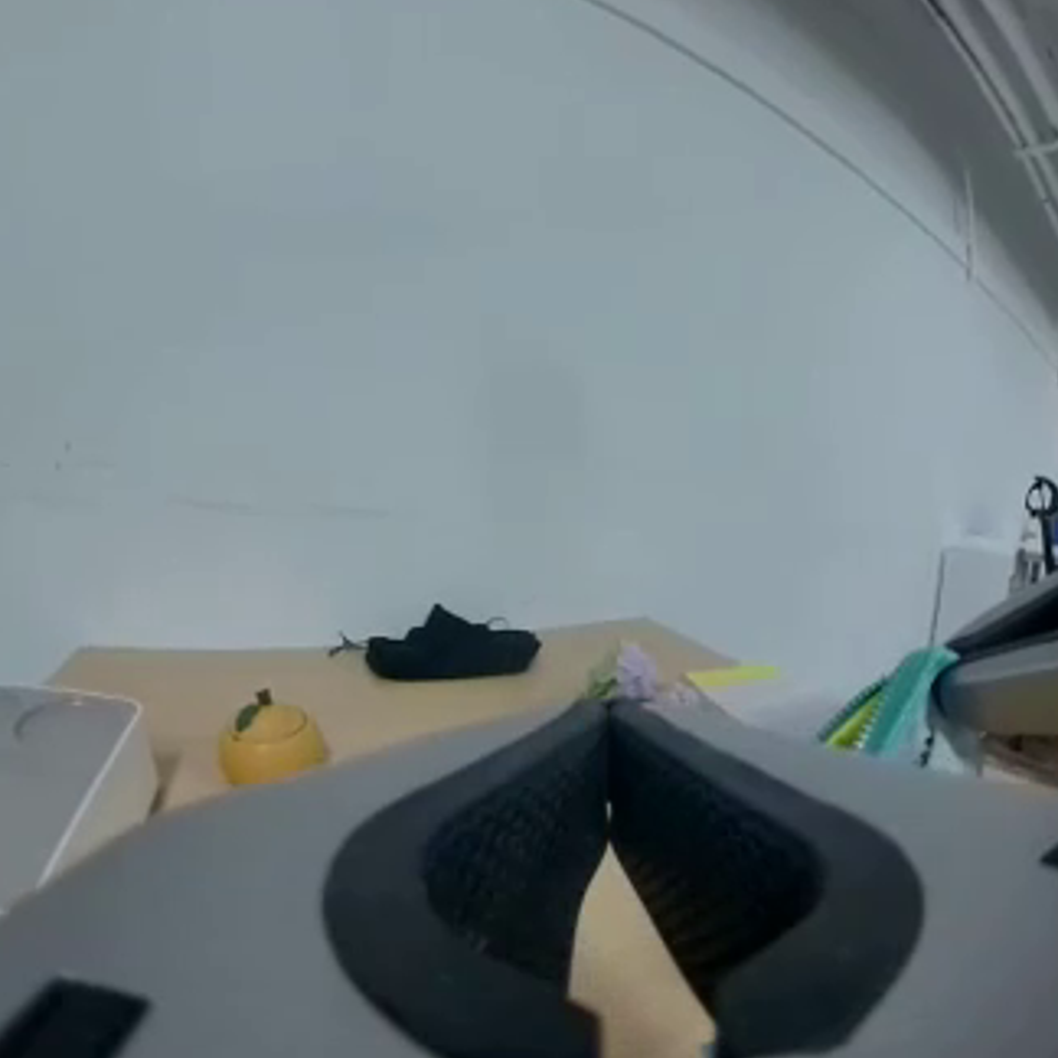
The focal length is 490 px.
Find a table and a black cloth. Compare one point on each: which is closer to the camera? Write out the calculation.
Table: pixel (161, 687), depth ≈ 46.4 cm
Black cloth: pixel (455, 648), depth ≈ 69.8 cm
Comparison: 46.4 < 69.8
Closer: table
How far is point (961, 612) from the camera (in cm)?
172.7
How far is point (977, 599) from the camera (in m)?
1.690
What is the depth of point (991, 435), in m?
2.167
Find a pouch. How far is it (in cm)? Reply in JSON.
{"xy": [896, 700], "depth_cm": 14.7}
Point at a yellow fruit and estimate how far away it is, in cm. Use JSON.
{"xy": [272, 739], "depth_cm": 35.2}
